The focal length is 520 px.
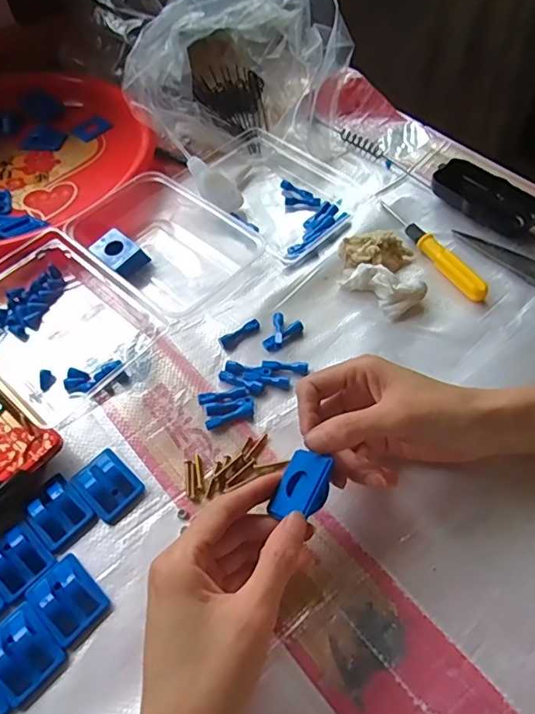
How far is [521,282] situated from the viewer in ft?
1.482

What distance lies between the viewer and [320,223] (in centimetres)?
50.1

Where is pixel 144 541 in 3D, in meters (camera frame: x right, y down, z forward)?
(-0.080, 0.121, 0.354)

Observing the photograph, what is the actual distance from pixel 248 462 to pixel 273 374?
0.073 meters

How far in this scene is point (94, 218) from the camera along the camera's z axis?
50.4 cm

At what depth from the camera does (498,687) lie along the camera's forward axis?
0.295 metres

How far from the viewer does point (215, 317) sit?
45.7cm

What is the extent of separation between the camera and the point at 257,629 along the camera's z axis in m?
0.256

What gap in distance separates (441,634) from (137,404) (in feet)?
0.853

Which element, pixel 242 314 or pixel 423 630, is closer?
pixel 423 630

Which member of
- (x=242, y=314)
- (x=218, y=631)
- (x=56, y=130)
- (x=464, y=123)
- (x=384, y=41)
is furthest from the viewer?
(x=464, y=123)

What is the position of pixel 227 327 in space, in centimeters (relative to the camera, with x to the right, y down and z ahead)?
(-3.4, -2.6, 44.9)

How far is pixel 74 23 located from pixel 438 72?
120.3 centimetres

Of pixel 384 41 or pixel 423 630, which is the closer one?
pixel 423 630

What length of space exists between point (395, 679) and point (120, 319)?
1.092 feet

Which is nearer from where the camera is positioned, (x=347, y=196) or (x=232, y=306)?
(x=232, y=306)

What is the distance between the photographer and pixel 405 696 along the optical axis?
29.5 centimetres

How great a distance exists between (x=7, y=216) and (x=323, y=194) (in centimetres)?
32.0

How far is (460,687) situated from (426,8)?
1.499 metres

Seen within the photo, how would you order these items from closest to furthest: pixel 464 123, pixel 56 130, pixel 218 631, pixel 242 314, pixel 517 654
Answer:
pixel 218 631 < pixel 517 654 < pixel 242 314 < pixel 56 130 < pixel 464 123

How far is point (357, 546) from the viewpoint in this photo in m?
0.340

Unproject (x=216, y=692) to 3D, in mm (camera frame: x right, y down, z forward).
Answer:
(-23, 153, 247)

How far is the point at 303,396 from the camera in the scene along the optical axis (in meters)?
0.342
